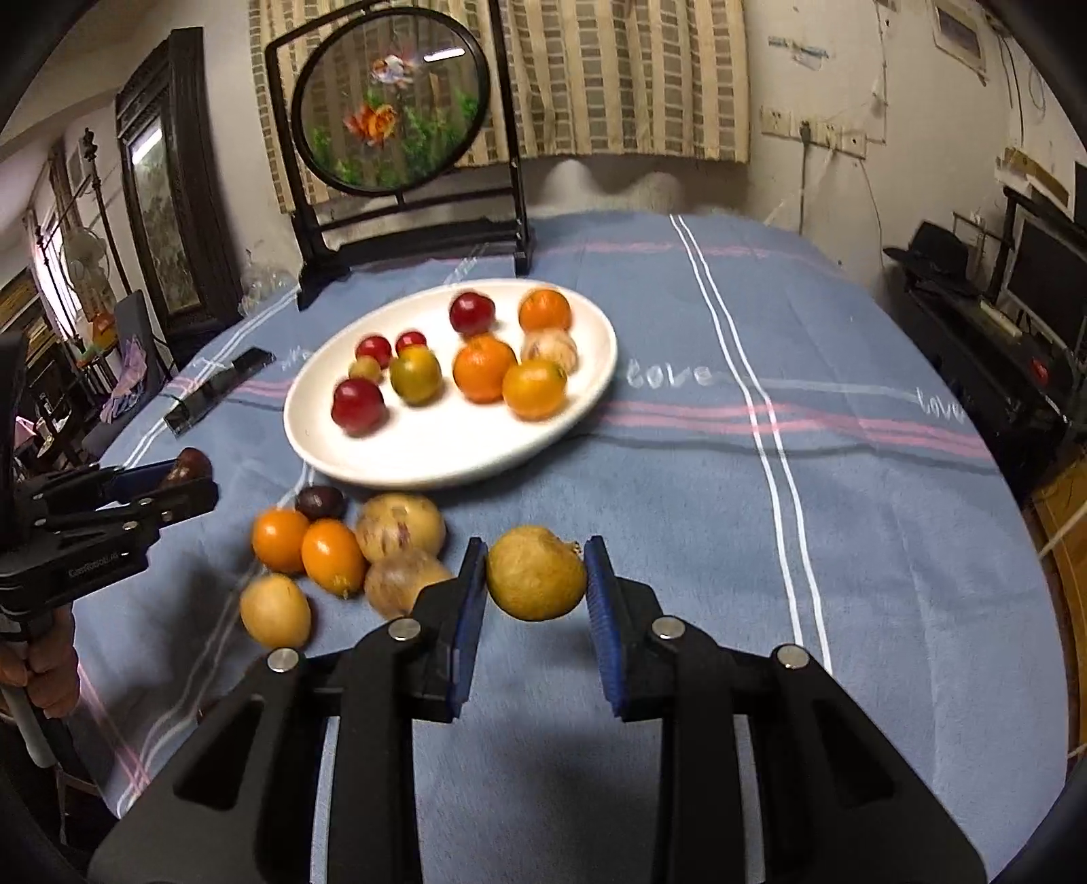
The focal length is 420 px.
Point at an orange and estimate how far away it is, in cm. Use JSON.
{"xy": [481, 363], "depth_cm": 27.2}
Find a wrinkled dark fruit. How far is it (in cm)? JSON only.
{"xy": [318, 502], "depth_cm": 22.0}
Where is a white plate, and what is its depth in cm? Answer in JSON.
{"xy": [450, 440], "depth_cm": 26.9}
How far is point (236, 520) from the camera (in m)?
0.238
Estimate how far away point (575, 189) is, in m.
1.002
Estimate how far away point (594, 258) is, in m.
0.478
